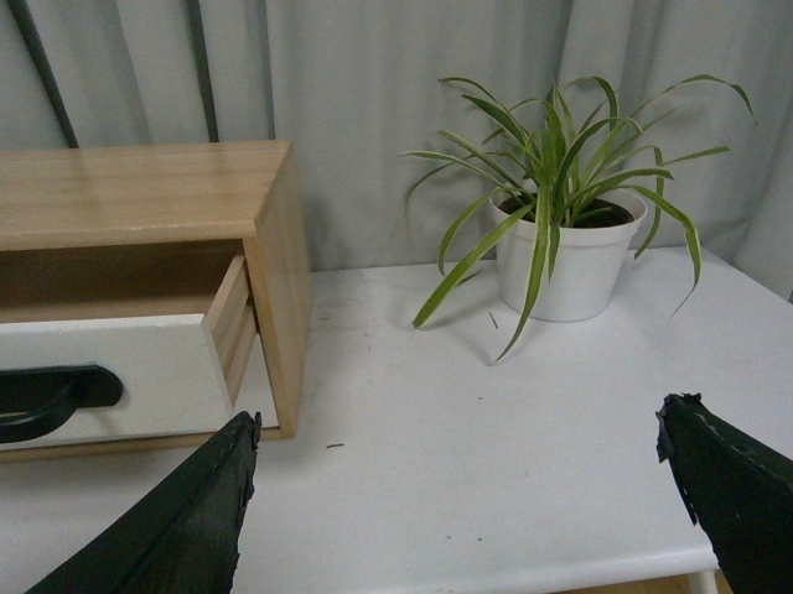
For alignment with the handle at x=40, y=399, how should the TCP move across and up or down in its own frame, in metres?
The gripper should go 0.195 metres to the left and 0.102 metres down.
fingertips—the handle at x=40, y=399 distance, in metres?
0.251 metres from the fingertips.
